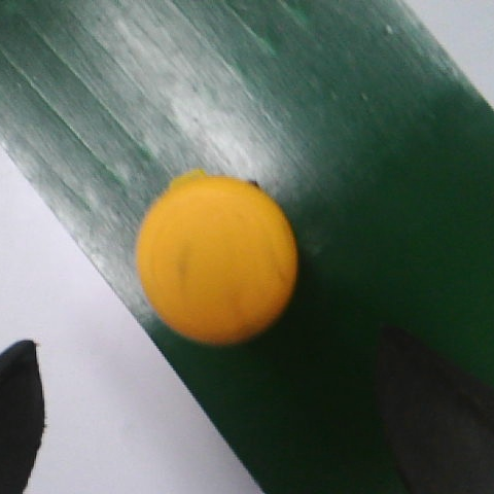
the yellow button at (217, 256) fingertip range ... 3.2 centimeters
